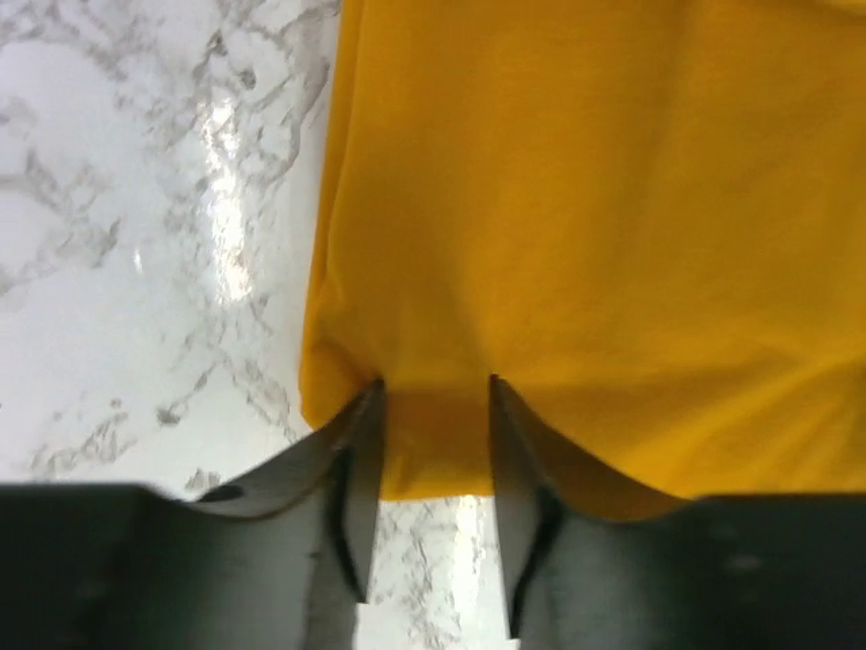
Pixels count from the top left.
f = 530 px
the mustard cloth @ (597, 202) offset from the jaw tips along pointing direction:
3 centimetres.
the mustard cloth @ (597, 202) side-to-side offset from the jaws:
Right 4 centimetres.
